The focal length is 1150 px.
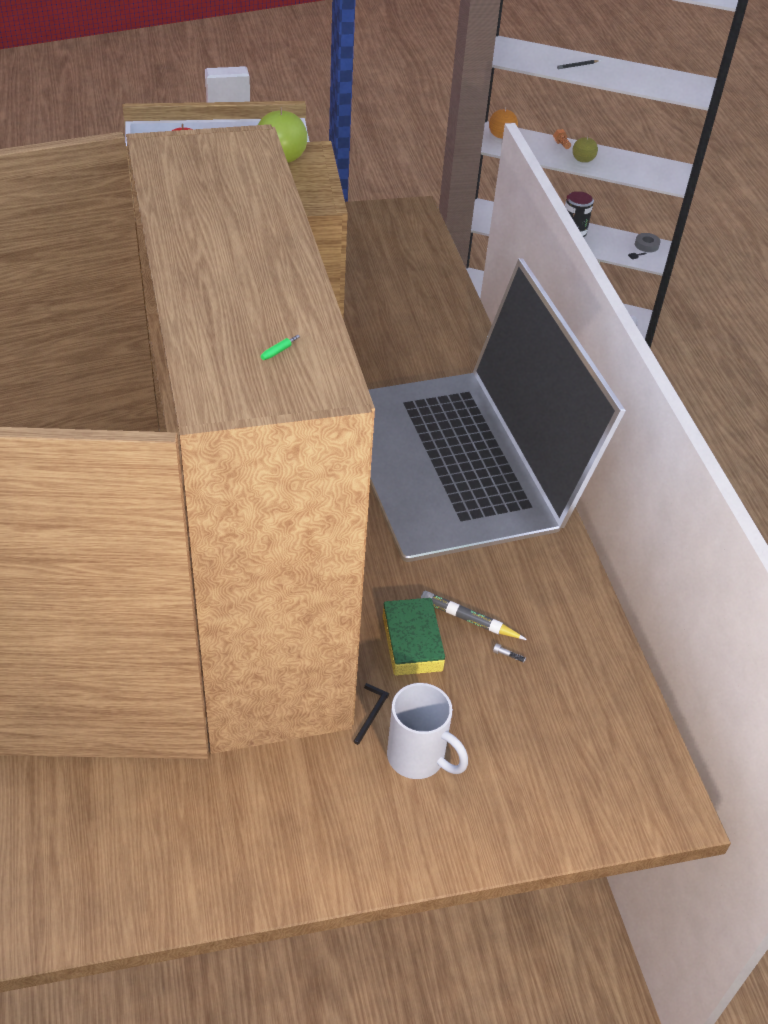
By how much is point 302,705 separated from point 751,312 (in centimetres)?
250.8

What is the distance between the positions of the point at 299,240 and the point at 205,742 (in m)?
0.576

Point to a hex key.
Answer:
[373, 712]

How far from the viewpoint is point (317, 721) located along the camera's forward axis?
4.489 ft

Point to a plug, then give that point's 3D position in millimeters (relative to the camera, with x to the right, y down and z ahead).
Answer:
(278,348), at (-98, -152, 1073)

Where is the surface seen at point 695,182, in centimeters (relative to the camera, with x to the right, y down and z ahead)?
(77.7, -82.2, 287.0)

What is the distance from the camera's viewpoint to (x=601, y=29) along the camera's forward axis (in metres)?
4.700

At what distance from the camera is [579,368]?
1.580 metres

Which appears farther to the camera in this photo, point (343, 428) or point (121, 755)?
point (121, 755)

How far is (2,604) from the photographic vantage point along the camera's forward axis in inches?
44.98

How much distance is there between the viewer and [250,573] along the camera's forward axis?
45.15 inches

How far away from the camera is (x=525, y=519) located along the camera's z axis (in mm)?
1642

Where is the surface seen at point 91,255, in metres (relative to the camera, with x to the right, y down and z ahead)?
(-0.363, -0.319, 1.430)

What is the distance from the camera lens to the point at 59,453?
99.5 cm

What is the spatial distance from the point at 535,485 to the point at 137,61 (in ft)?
10.707

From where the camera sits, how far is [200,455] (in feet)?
3.335

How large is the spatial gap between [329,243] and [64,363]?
412 millimetres

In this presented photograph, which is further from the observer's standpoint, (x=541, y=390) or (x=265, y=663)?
(x=541, y=390)

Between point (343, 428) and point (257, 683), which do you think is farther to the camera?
point (257, 683)
